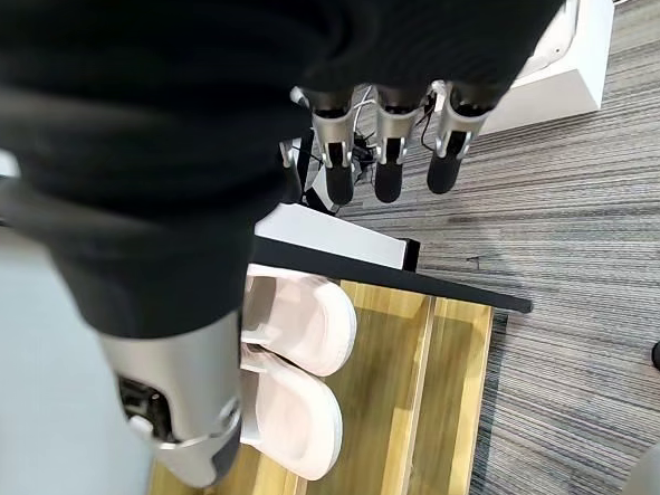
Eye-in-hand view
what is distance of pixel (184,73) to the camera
0.042 metres
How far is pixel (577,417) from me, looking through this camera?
0.525 metres
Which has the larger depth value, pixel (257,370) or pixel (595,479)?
pixel (595,479)
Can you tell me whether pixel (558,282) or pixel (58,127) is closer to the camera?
pixel (58,127)
